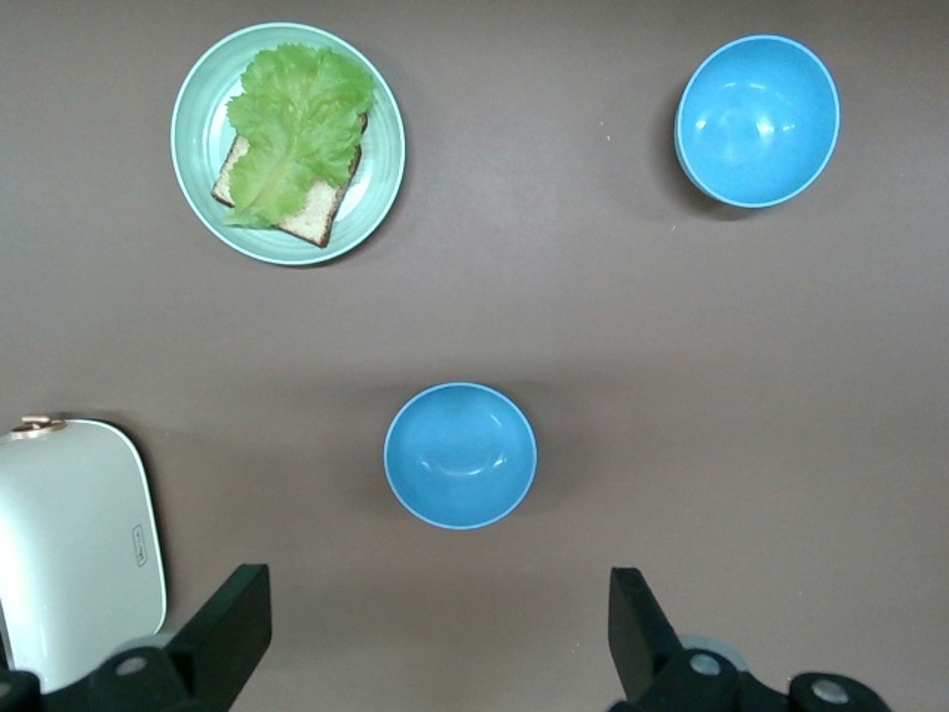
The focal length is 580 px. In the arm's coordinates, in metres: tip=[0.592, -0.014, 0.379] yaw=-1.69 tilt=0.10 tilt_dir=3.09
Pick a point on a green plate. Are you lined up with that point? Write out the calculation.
Green plate: pixel (378, 171)
Going straight down, the gripper lands at: (465, 353)
Offset right in the image ≈ -0.072 m
Offset up in the image ≈ 0.167 m
Image right, in the arm's axes = (cos(yaw), sin(yaw)) = (cos(-1.69), sin(-1.69)) = (-0.119, -0.993)
Image up, in the arm's axes = (-sin(yaw), cos(yaw)) = (0.993, -0.119)
Move = offset right × image right + offset up × image up = -0.072 × (-0.119, -0.993) + 0.167 × (0.993, -0.119) = (0.174, 0.052) m
Goal = tip + move = (0.592, -0.014) + (0.174, 0.052) = (0.766, 0.038) m
Length of the move = √(0.174² + 0.052²) = 0.182 m
Lined up (within 0.02 m)? 0.182 ≥ 0.02, so no
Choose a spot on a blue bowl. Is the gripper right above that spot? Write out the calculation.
Blue bowl: pixel (461, 454)
Going straight down, the gripper lands at: (465, 353)
Offset right in the image ≈ -0.006 m
Offset up in the image ≈ -0.095 m
Image right, in the arm's axes = (cos(yaw), sin(yaw)) = (cos(-1.69), sin(-1.69)) = (-0.119, -0.993)
Image up, in the arm's axes = (-sin(yaw), cos(yaw)) = (0.993, -0.119)
Move = offset right × image right + offset up × image up = -0.006 × (-0.119, -0.993) + (-0.095) × (0.993, -0.119) = (-0.094, 0.017) m
Goal = tip + move = (0.592, -0.014) + (-0.094, 0.017) = (0.498, 0.003) m
Length of the move = √((-0.094)² + 0.017²) = 0.096 m
Lined up (within 0.02 m)? 0.096 ≥ 0.02, so no
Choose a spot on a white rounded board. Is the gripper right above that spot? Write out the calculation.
White rounded board: pixel (73, 534)
Going straight down, the gripper lands at: (465, 353)
Offset right in the image ≈ -0.307 m
Offset up in the image ≈ -0.116 m
Image right, in the arm's axes = (cos(yaw), sin(yaw)) = (cos(-1.69), sin(-1.69)) = (-0.119, -0.993)
Image up, in the arm's axes = (-sin(yaw), cos(yaw)) = (0.993, -0.119)
Move = offset right × image right + offset up × image up = -0.307 × (-0.119, -0.993) + (-0.116) × (0.993, -0.119) = (-0.079, 0.319) m
Goal = tip + move = (0.592, -0.014) + (-0.079, 0.319) = (0.513, 0.305) m
Length of the move = √((-0.079)² + 0.319²) = 0.329 m
Lined up (within 0.02 m)? 0.329 ≥ 0.02, so no
